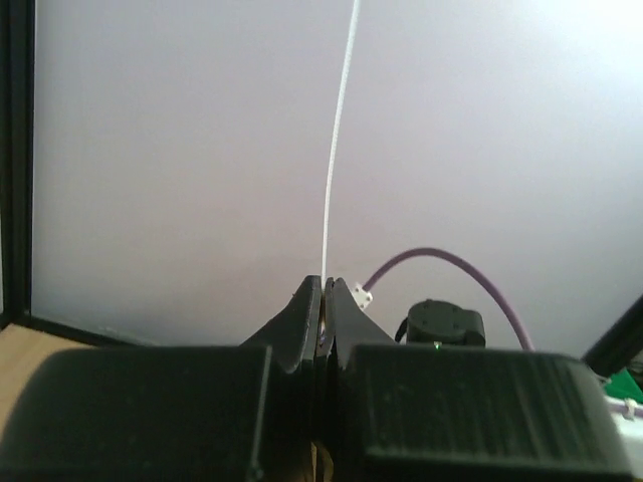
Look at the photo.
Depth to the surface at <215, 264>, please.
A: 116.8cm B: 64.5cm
B
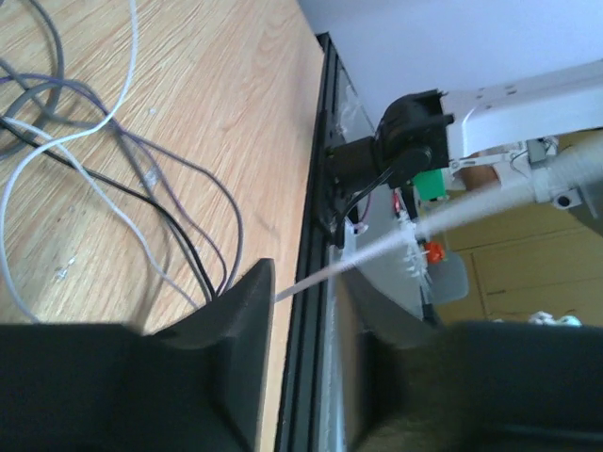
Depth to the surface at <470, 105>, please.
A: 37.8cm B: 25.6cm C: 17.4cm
A
